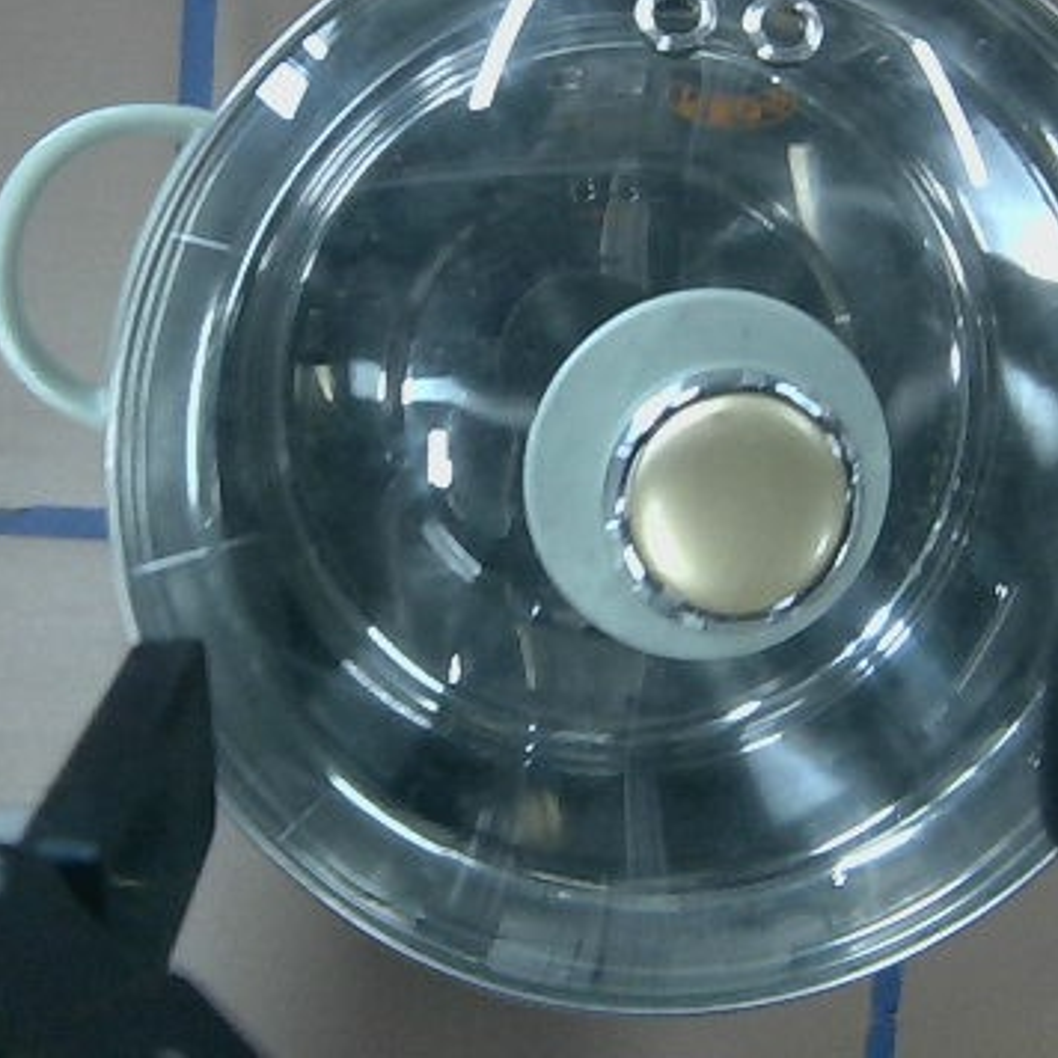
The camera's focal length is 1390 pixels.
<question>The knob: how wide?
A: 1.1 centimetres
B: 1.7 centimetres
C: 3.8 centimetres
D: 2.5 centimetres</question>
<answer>C</answer>
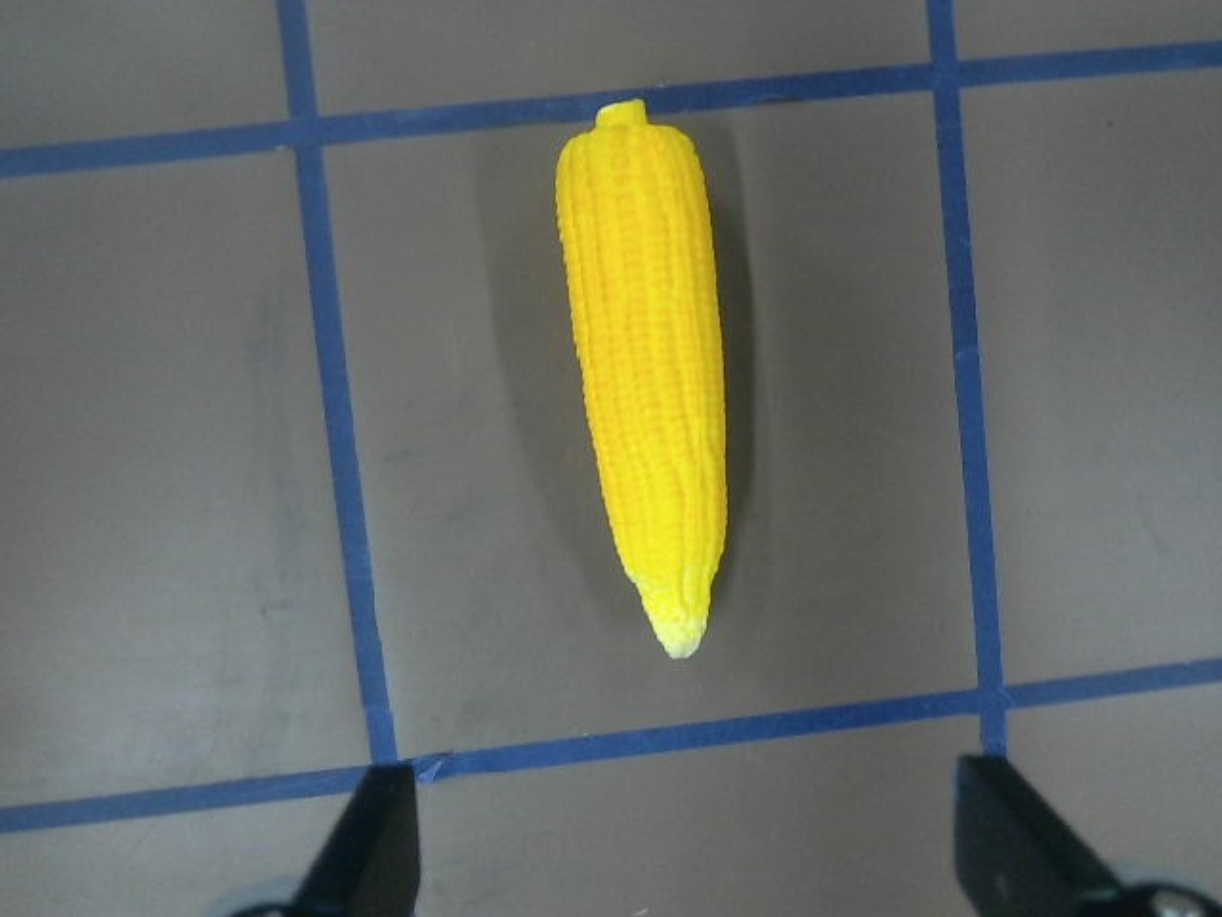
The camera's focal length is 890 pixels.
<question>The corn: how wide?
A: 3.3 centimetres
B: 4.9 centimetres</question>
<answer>B</answer>
